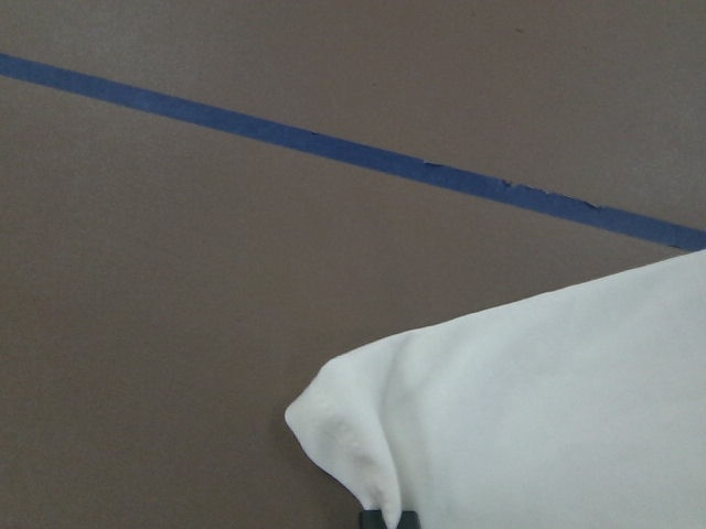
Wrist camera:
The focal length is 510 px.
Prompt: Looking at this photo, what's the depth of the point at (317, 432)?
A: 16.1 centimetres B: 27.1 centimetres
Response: A

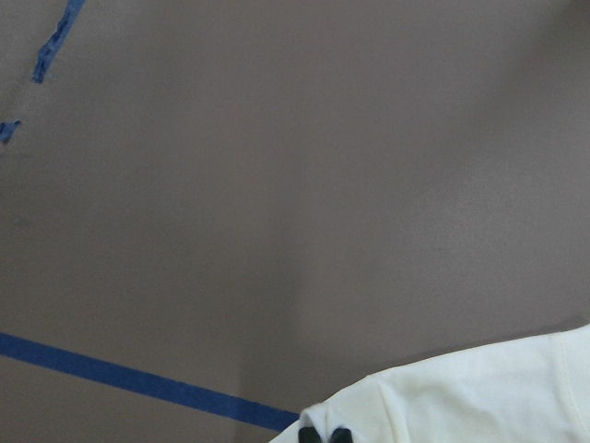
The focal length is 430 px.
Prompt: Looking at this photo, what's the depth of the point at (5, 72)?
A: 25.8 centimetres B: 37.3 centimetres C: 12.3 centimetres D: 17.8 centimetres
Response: A

